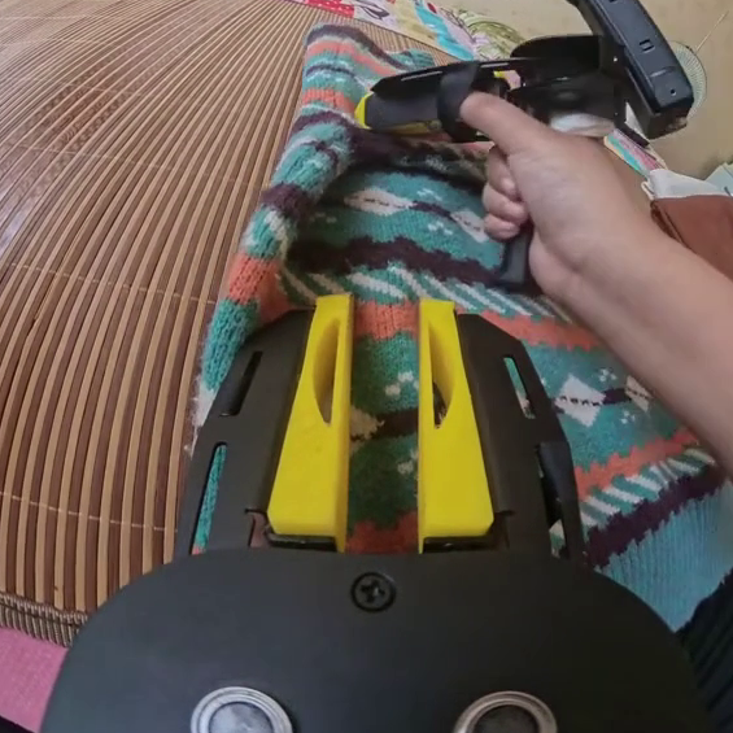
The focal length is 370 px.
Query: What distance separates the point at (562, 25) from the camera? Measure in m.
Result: 1.023 metres, roughly.
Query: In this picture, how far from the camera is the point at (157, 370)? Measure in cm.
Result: About 15.8 centimetres from the camera.
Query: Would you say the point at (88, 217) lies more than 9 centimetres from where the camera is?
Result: Yep
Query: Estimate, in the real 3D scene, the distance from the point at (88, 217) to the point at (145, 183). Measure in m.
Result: Close to 0.046 metres.
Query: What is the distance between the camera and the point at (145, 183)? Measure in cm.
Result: It's about 19.8 centimetres away.
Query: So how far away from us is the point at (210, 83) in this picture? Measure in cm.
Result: Somewhere near 27.4 centimetres.
